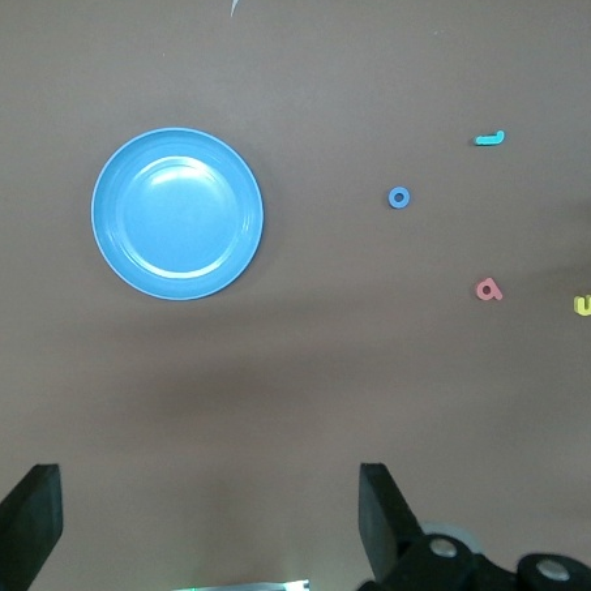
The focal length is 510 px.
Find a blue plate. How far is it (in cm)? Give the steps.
Location: (178, 205)
Edge pixels: (91, 213), (262, 213)
Size in the image = 262 - 91 = 171 px
True size ≈ 19.8 cm
Depth = focal length * true size / size in the image = 510 * 19.8 / 171 = 59.1 cm
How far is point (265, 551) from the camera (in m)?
0.690
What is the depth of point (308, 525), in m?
0.683
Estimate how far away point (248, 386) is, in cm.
64.6
